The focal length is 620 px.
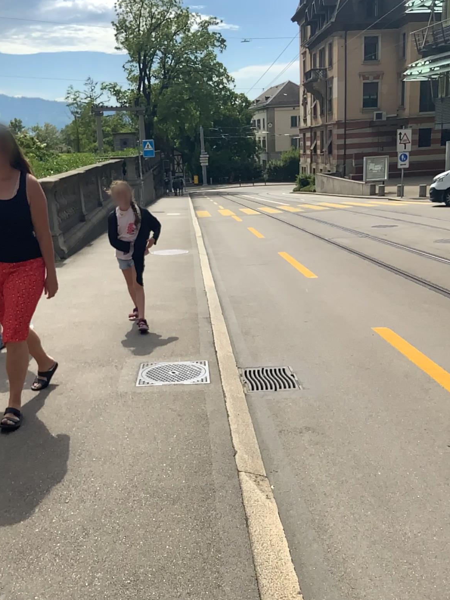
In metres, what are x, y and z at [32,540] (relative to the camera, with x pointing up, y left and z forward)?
(-0.95, 0.76, 2.44)

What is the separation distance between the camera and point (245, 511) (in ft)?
8.59

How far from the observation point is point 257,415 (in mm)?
3915

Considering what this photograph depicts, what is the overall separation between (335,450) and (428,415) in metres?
0.74

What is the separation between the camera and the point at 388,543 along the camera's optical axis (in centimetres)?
251

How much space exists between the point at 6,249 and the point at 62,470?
1351mm

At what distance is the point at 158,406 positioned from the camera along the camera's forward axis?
3.81m

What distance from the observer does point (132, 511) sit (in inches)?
104

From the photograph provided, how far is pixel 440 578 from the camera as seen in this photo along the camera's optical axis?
2286 millimetres

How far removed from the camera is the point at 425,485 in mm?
2932

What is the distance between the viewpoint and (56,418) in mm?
3660

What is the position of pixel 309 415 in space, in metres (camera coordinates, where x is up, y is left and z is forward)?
(-0.71, -0.52, 3.82)

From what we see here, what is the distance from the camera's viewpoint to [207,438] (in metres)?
3.33

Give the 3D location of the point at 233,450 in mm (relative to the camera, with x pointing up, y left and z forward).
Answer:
(-761, -44, 3151)
